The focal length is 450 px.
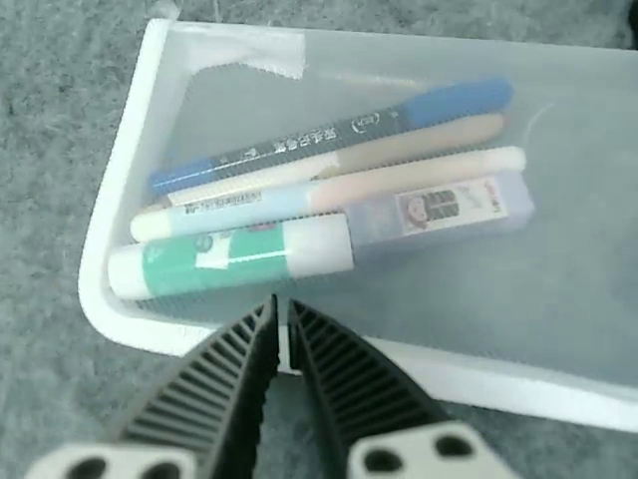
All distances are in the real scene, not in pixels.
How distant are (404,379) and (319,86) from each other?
0.138 m

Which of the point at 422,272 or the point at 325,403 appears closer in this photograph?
the point at 325,403

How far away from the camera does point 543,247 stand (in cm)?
16.3

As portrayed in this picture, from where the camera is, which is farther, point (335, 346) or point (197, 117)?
point (197, 117)

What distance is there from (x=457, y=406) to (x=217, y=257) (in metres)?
0.093

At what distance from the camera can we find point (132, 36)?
21.3cm

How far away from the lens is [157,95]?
0.189 meters

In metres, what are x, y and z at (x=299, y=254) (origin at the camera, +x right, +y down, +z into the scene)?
(-0.007, 0.004, 0.154)

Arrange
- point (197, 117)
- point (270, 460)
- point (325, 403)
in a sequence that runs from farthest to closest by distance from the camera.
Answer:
point (197, 117) → point (270, 460) → point (325, 403)

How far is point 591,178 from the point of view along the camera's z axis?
167 mm

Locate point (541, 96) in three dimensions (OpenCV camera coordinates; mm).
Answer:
(88, -58, 178)

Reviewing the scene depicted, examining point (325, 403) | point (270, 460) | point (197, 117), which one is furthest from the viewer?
point (197, 117)

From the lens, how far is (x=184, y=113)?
19.9 cm

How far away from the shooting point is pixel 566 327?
155 mm

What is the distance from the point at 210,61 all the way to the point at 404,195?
0.109 meters

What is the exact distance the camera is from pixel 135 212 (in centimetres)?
17.8

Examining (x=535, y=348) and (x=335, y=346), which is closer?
(x=335, y=346)

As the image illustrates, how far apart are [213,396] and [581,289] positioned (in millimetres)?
132

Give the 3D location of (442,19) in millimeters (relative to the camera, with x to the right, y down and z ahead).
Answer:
(51, -93, 187)

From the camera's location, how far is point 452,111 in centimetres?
17.3

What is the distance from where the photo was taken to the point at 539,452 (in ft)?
0.476

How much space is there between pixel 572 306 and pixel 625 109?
80 millimetres

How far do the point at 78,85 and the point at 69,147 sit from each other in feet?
0.107
